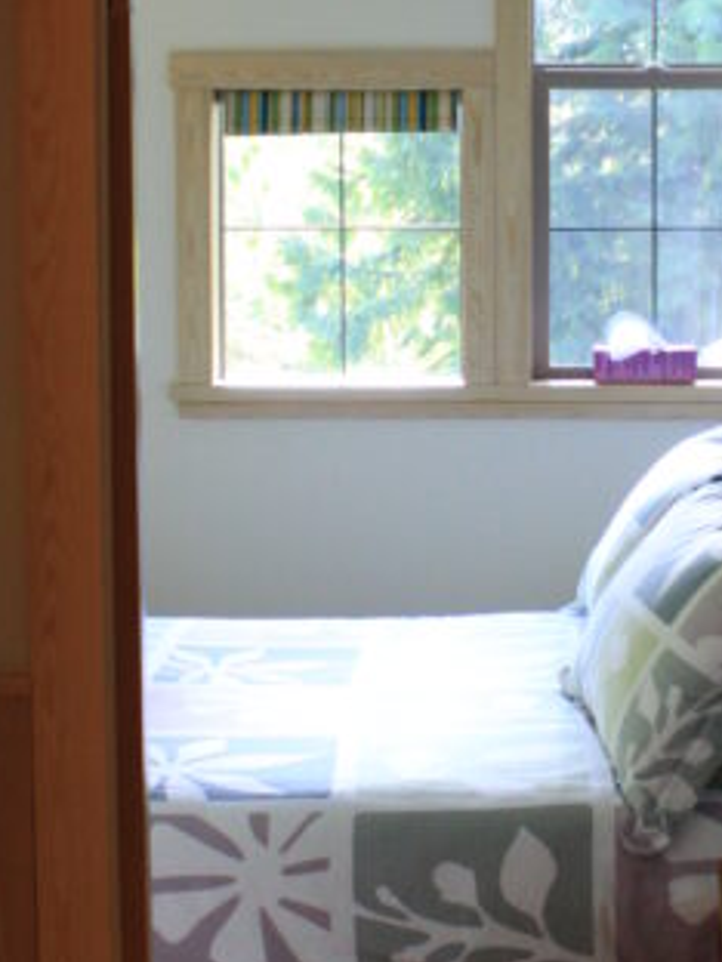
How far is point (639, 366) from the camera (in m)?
5.758
